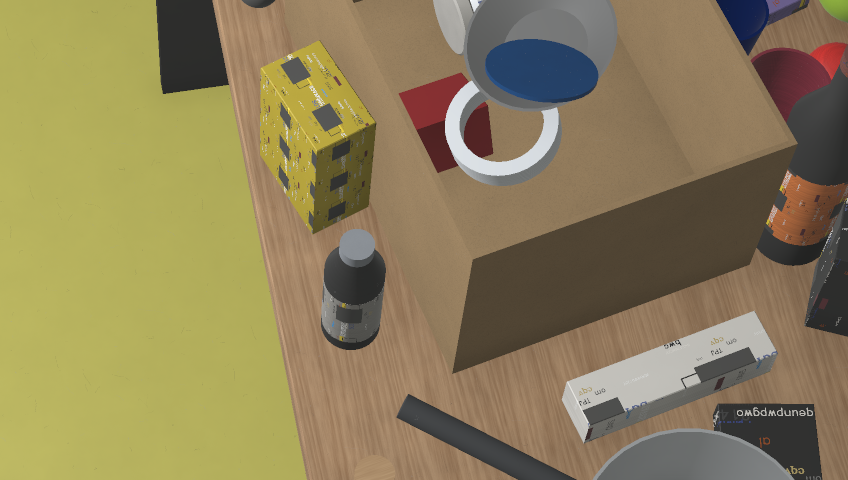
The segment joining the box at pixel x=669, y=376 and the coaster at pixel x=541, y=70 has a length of 29 cm.
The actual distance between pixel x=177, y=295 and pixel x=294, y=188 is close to 97 cm.
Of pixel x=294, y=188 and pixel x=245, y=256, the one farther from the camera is pixel x=245, y=256.
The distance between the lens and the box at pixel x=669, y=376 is 212 cm.
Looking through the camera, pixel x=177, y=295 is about 312 cm away.
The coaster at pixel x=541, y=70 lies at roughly 210 cm from the camera.
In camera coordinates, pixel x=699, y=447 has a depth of 204 cm.
